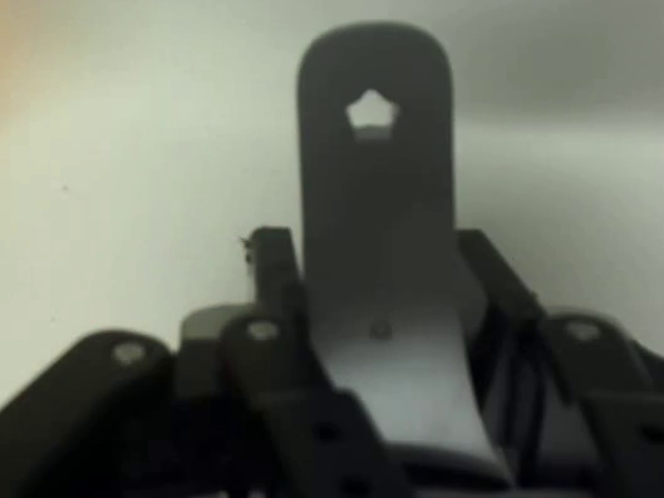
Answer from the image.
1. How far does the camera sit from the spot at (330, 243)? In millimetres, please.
Maybe 145 mm.
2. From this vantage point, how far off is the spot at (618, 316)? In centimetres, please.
Its depth is about 22.1 cm.
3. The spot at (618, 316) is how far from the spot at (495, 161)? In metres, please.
About 0.045 m, straight-line.
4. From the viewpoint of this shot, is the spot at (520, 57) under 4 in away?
no
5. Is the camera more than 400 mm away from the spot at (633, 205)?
no
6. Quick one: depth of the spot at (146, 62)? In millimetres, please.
Around 227 mm.
